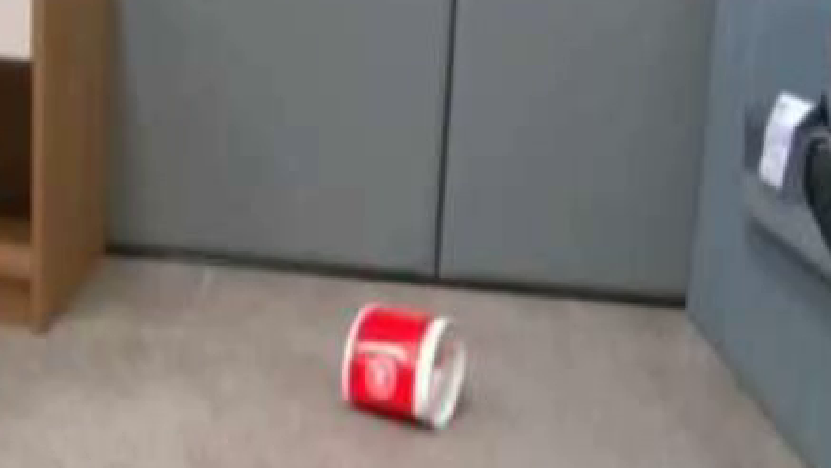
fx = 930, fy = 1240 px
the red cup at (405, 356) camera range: 1.06 m
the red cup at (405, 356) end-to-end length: 0.15 m
